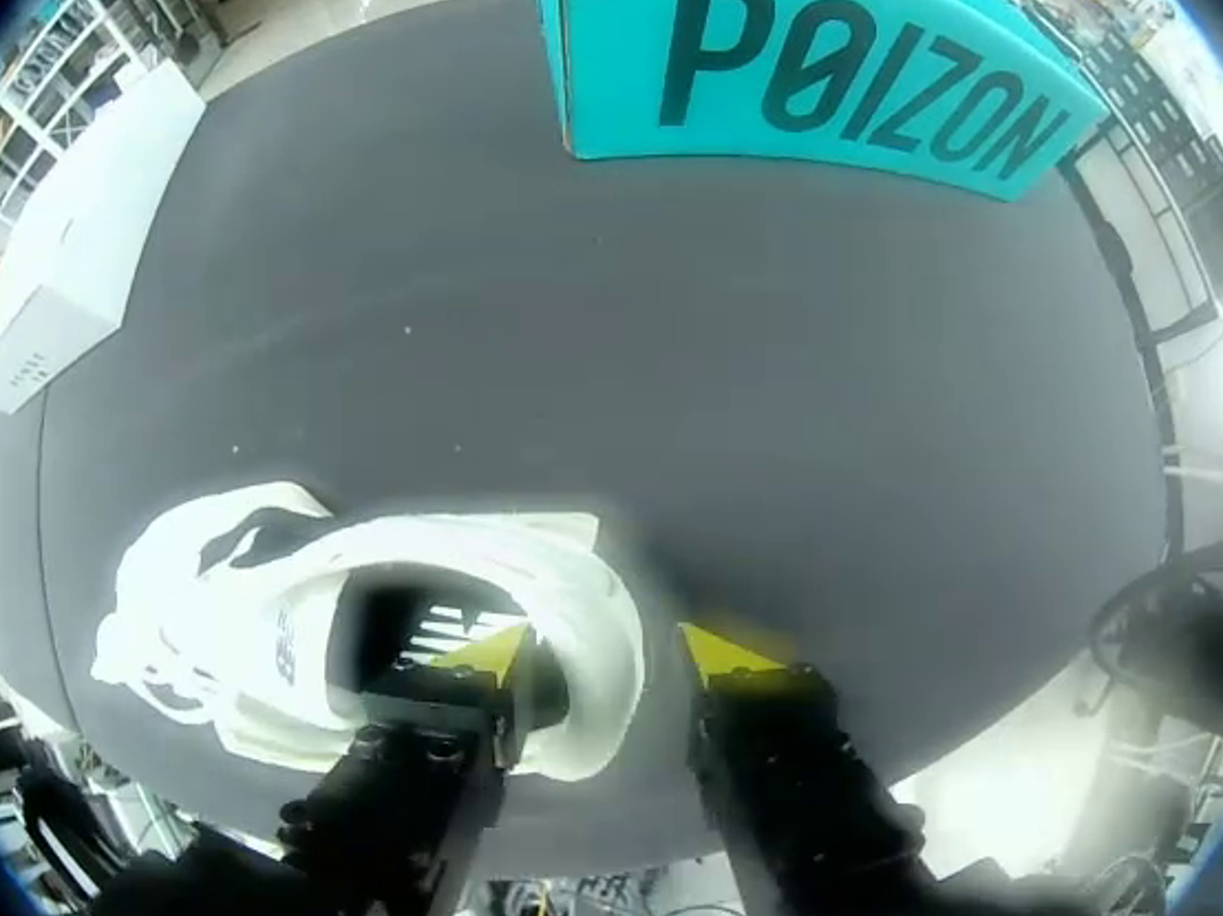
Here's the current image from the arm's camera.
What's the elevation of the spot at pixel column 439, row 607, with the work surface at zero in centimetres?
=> 3.6 cm
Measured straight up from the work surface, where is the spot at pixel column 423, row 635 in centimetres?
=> 3.6 cm
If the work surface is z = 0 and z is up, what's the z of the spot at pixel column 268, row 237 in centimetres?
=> 0.0 cm
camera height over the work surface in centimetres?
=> 21.0 cm
